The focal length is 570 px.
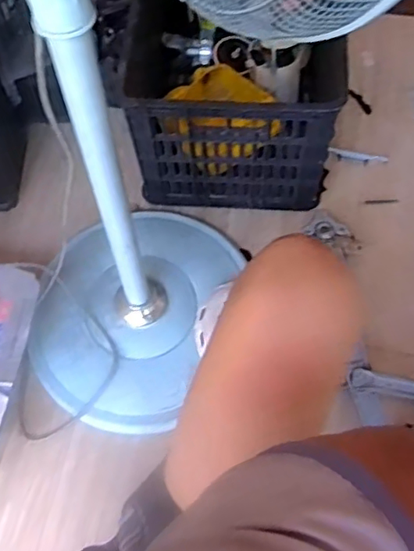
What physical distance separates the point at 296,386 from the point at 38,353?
23.10 inches

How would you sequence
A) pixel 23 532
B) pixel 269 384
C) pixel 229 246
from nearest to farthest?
1. pixel 269 384
2. pixel 23 532
3. pixel 229 246

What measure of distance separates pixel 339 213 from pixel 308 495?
2.785ft

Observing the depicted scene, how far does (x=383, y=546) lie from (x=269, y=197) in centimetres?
83.2

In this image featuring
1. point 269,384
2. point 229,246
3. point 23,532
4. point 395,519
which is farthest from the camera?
point 229,246

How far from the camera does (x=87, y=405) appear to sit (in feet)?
2.880

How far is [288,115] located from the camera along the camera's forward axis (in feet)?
2.695

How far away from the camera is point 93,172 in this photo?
2.036 feet

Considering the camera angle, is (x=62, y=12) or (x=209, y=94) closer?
(x=62, y=12)

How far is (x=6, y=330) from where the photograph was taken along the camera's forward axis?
2.710 feet

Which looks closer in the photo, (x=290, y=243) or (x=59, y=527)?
(x=290, y=243)

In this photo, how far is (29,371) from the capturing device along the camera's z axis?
90.0 cm

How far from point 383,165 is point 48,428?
28.96 inches

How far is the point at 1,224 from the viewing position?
1.064m

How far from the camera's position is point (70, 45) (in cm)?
47.5

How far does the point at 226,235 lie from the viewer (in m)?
1.008

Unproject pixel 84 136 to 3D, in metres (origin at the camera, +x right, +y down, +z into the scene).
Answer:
(-0.122, -0.139, 0.572)

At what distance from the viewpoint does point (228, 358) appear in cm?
41.5

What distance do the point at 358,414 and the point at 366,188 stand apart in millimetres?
404

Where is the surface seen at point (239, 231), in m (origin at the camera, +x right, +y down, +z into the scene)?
(0.057, -0.078, 1.024)

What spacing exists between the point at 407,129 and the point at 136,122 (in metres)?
0.516

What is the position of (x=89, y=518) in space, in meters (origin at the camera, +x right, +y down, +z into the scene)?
(-0.174, 0.360, 0.846)

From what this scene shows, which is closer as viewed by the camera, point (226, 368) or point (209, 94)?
point (226, 368)
